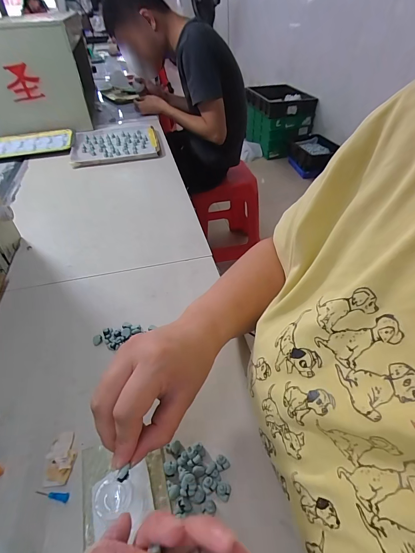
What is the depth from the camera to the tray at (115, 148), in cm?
87.7
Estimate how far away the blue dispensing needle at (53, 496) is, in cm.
25.5
